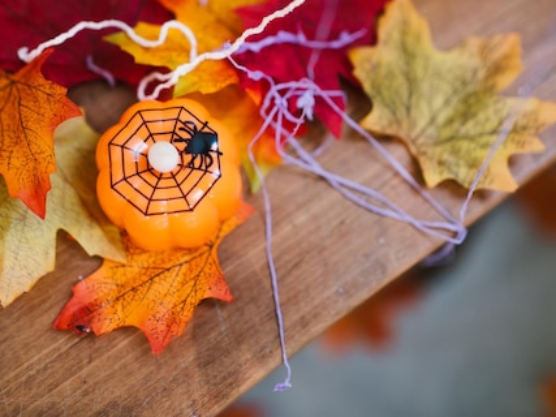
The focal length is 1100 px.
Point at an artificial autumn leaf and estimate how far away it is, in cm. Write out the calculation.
Position in the image: (449, 99)
Endpoints: (363, 47), (530, 151)
Span in the image = sqrt((530 - 363)^2 + (151 - 47)^2) = 197 px
Actual span ≈ 7.6 cm
Distance from the camera = focal length * actual span / span in the image = 1100 * 7.6 / 197 = 42.4 cm
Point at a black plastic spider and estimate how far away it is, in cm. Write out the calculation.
Position in the image: (197, 143)
Endpoints: (184, 121), (210, 167)
Span in the image = sqrt((210 - 184)^2 + (167 - 121)^2) = 53 px
Actual span ≈ 1.8 cm
Distance from the camera = focal length * actual span / span in the image = 1100 * 1.8 / 53 = 37.4 cm
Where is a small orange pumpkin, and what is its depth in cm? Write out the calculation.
Position in the image: (168, 175)
Endpoints: (139, 102), (195, 246)
Span in the image = sqrt((195 - 139)^2 + (246 - 102)^2) = 155 px
Actual span ≈ 5.4 cm
Distance from the camera = focal length * actual span / span in the image = 1100 * 5.4 / 155 = 38.3 cm
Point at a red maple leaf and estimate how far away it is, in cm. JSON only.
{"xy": [67, 9], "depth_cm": 43.0}
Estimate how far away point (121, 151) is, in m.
0.383
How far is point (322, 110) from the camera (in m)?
0.418
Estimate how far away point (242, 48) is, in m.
0.408
